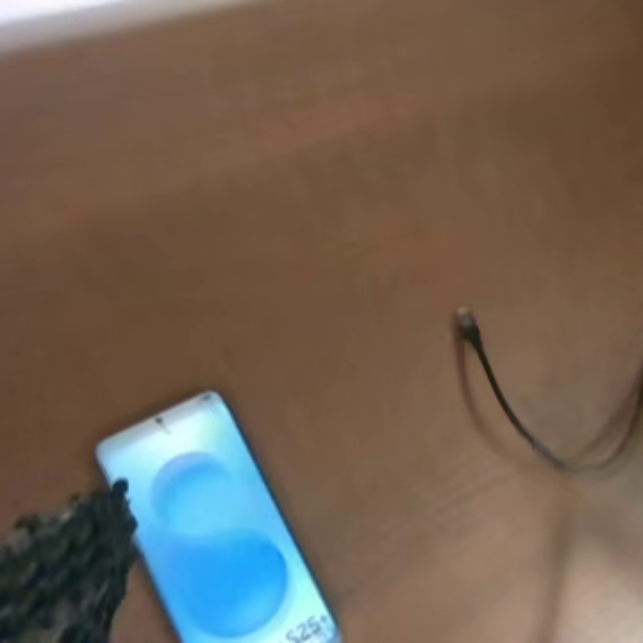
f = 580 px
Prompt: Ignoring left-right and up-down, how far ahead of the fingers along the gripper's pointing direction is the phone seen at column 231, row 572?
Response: 6.4 inches.

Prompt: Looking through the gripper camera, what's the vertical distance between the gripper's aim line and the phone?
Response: Down: 7.9 inches.

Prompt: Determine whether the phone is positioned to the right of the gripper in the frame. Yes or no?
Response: No.

